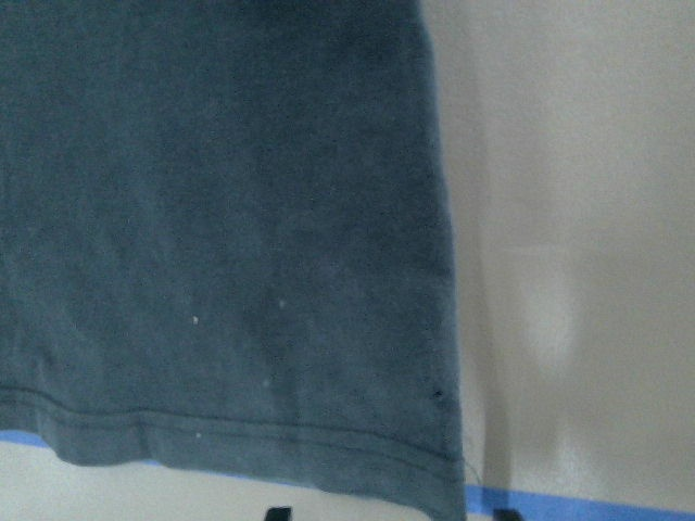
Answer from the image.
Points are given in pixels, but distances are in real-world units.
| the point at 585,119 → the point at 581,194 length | 19 mm |
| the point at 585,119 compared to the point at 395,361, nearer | The point at 585,119 |
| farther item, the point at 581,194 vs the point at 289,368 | The point at 289,368 |
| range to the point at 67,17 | 167 mm |
